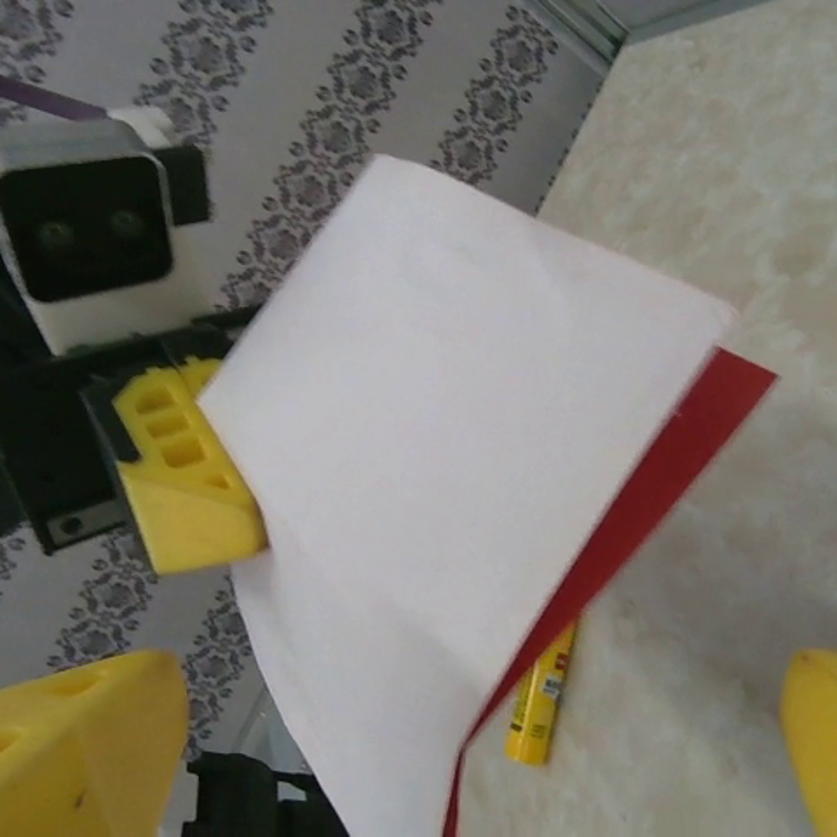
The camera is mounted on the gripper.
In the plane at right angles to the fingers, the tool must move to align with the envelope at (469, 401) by two millimetres left and twenty-one millimetres up.
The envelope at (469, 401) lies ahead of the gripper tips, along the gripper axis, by forty-seven millimetres.
